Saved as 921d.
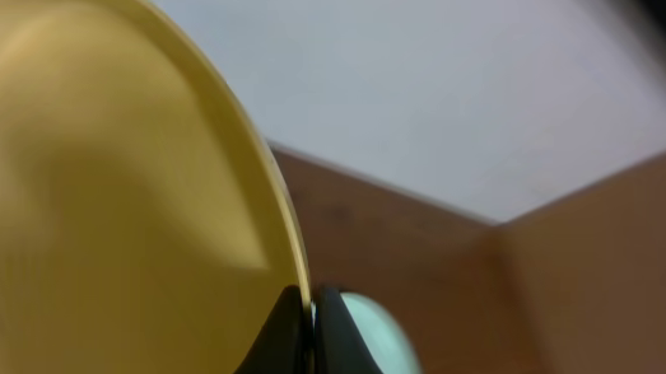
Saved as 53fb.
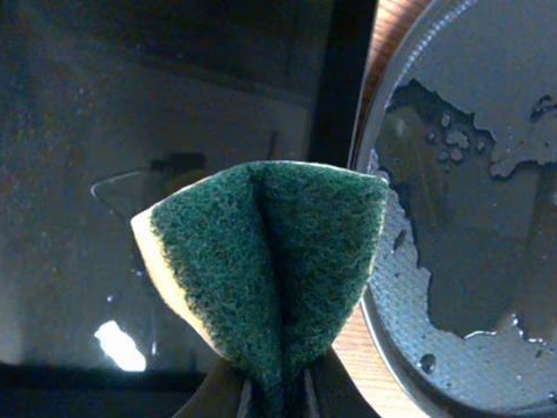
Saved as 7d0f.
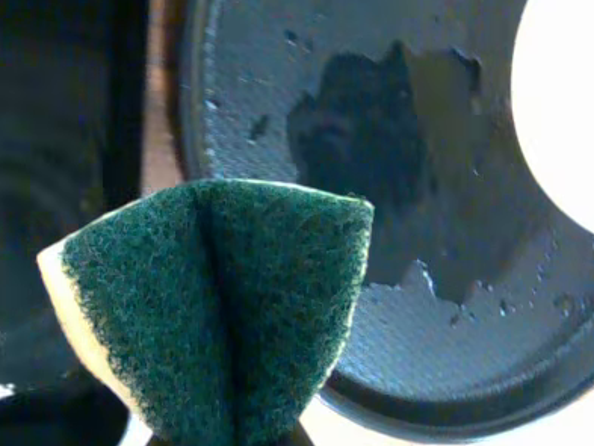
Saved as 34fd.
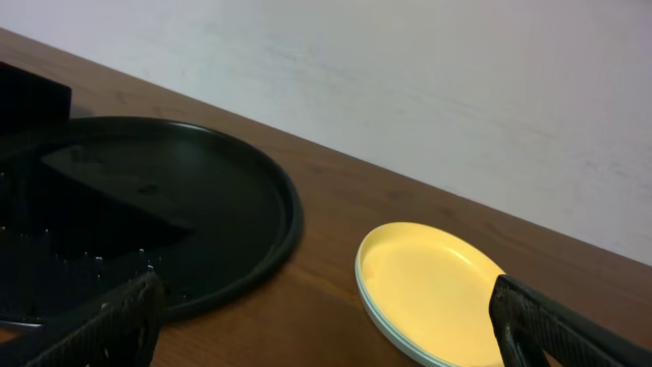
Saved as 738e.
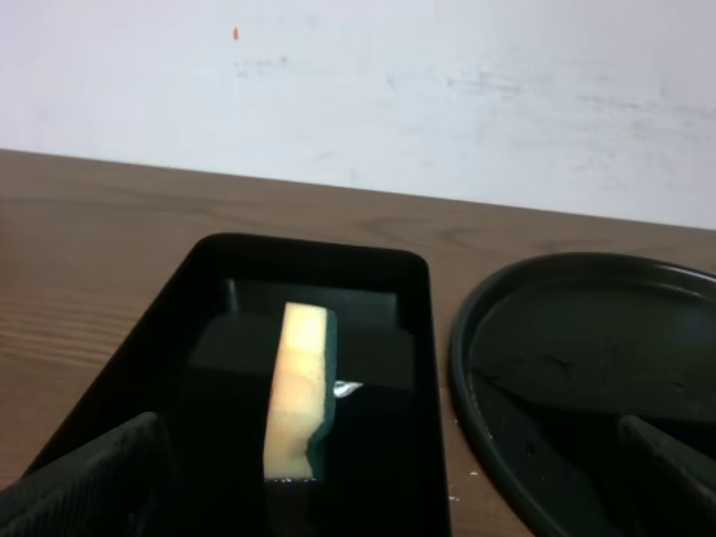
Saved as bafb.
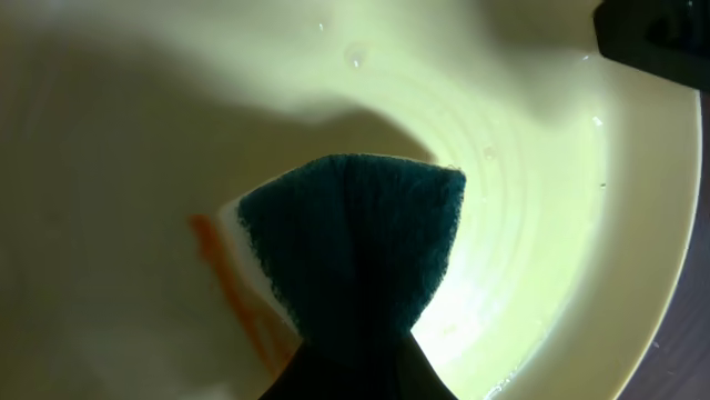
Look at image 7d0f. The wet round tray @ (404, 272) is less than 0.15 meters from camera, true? no
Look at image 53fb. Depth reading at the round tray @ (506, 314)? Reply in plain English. From where the picture was taken, the round tray @ (506, 314) is about 0.282 meters away.
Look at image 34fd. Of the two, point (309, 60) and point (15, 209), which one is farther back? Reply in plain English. Comparing point (309, 60) with point (15, 209), the object at greater depth is point (309, 60).
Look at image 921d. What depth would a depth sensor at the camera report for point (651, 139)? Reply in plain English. In camera coordinates, point (651, 139) has a depth of 0.673 meters.
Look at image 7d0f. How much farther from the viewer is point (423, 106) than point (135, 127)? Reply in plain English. Compared with point (135, 127), point (423, 106) is farther from the lens by 0.076 meters.
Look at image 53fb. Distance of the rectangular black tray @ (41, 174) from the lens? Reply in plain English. Judging by eye, the rectangular black tray @ (41, 174) is 0.192 meters from the camera.
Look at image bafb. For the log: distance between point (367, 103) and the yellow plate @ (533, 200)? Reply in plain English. Measured in 3D, the distance from point (367, 103) to the yellow plate @ (533, 200) is 0.069 meters.
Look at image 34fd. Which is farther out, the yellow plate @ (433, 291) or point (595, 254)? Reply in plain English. In terms of distance to the camera, between the yellow plate @ (433, 291) and point (595, 254) the larger belongs to point (595, 254).
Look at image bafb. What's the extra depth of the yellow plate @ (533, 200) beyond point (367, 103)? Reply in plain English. With point (367, 103) set to zero depth, the yellow plate @ (533, 200) sits at 0.027 meters.
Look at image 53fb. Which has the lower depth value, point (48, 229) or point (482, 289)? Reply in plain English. Between point (48, 229) and point (482, 289), the one more in the foreground is point (48, 229).
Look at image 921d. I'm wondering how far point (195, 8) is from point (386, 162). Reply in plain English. The straight-line distance between point (386, 162) and point (195, 8) is 0.363 meters.
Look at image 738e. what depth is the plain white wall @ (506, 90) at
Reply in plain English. Relative to the camera, the plain white wall @ (506, 90) sits at a depth of 0.528 meters.
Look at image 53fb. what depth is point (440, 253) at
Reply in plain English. The estimated depth of point (440, 253) from the camera is 0.261 meters.
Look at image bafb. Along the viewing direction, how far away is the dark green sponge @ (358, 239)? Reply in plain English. The distance from the camera to the dark green sponge @ (358, 239) is 0.076 meters.
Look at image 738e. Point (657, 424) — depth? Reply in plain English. The distance between the lens and point (657, 424) is 0.315 meters.
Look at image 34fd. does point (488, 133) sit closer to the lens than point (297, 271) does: no
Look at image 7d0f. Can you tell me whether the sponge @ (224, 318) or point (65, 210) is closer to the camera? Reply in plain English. Comparing the sponge @ (224, 318) and point (65, 210), the smaller distance from the camera belongs to the sponge @ (224, 318).
